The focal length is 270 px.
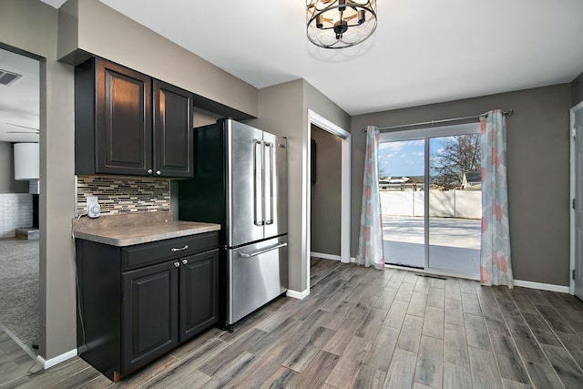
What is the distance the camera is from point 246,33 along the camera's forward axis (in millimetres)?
2203

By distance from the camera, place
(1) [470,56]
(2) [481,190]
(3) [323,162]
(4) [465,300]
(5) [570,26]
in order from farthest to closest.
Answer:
(3) [323,162], (2) [481,190], (4) [465,300], (1) [470,56], (5) [570,26]

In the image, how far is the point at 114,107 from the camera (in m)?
1.91

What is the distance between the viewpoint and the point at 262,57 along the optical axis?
102 inches

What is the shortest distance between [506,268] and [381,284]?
1572 mm

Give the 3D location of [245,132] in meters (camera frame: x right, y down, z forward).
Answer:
(-0.43, -0.58, 2.51)

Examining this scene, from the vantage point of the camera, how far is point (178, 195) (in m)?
2.80

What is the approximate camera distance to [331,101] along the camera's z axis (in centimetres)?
382

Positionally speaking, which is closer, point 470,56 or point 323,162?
point 470,56

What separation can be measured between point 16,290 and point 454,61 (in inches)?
220

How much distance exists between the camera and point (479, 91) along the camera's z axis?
3477 mm

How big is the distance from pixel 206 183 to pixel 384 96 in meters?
2.68

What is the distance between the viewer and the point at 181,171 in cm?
238

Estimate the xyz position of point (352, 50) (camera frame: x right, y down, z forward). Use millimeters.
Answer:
(567, -1327, 2465)

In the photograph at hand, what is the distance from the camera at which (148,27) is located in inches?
83.7

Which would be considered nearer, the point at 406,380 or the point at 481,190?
the point at 406,380

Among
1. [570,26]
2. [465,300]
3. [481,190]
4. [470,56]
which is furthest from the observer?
[481,190]

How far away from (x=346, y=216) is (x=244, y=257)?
2.49 meters

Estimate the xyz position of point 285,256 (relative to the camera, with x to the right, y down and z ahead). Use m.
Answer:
(-0.07, 0.71, 3.06)

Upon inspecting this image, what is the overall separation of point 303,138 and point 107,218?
2.04 metres

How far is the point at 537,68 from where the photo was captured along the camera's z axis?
2.83 meters

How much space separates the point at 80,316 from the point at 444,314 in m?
3.19

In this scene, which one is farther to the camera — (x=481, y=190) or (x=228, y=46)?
(x=481, y=190)
